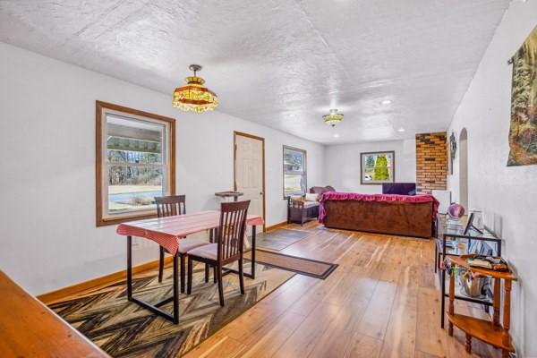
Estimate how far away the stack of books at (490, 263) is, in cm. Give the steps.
Endpoints: (465, 259), (508, 265)
Actual size ≈ 28.3 cm
Apparent size = √((508 − 465)² + (265 − 259)²) = 43 px
Focal length ≈ 250 px
Distance = focal length × actual size / apparent size = 250 × 28.3 / 43 = 164.5 cm
